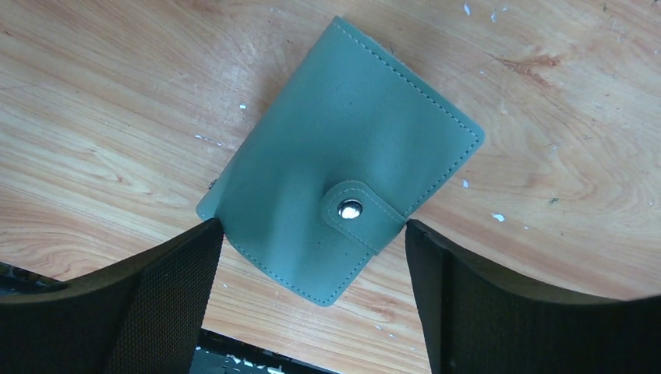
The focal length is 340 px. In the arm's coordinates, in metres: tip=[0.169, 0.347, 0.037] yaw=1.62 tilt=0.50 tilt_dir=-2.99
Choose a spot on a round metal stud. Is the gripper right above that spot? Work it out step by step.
Round metal stud: at (350, 209)
Where the gripper would land: (314, 229)
Gap right in the image ≈ 0.016 m
Gap up in the image ≈ 0.017 m
Image right, in the arm's axes = (cos(yaw), sin(yaw)) = (cos(1.62), sin(1.62)) = (-0.049, 0.999)
Image up, in the arm's axes = (-sin(yaw), cos(yaw)) = (-0.999, -0.049)
Move = gap right × image right + gap up × image up = 0.016 × (-0.049, 0.999) + 0.017 × (-0.999, -0.049) = (-0.018, 0.015) m
New position = tip + move = (0.169, 0.347) + (-0.018, 0.015) = (0.151, 0.362) m
Length of the move = √((-0.018)² + 0.015²) = 0.023 m
Lined up (within 0.02 m)? 0.023 ≥ 0.02, so no
